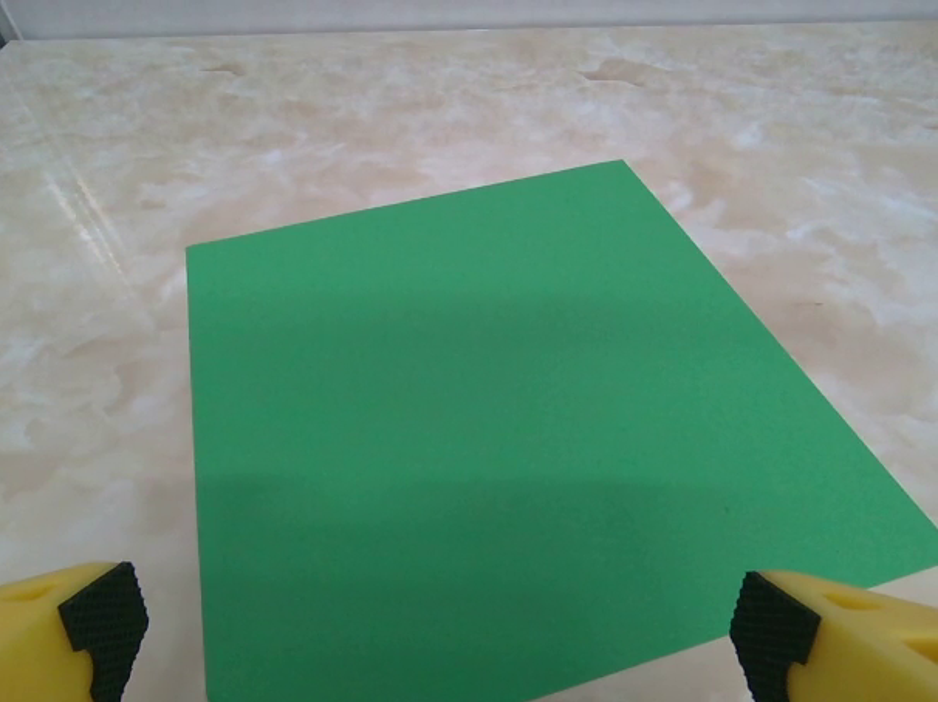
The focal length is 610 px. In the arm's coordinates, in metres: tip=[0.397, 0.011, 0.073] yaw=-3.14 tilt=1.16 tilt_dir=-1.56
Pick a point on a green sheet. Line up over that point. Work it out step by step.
Green sheet: pixel (506, 441)
Where the gripper would land: (438, 695)
Offset right in the image: about 0.020 m
Offset up in the image: about 0.070 m
Image right, in the arm's axes = (cos(yaw), sin(yaw)) = (cos(-3.14), sin(-3.14)) = (-1.000, -0.002)
Image up, in the arm's axes = (-sin(yaw), cos(yaw)) = (0.002, -1.000)
Move = offset right * image right + offset up * image up = 0.020 * (-1.000, -0.002) + 0.070 * (0.002, -1.000) = (-0.020, -0.070) m
Goal = tip + move = (0.397, 0.011) + (-0.020, -0.070) = (0.377, -0.059) m
Length of the move = sqrt((-0.020)^2 + (-0.070)^2) = 0.073 m
Already lined up (within 0.02 m)? 0.073 >= 0.02, so no
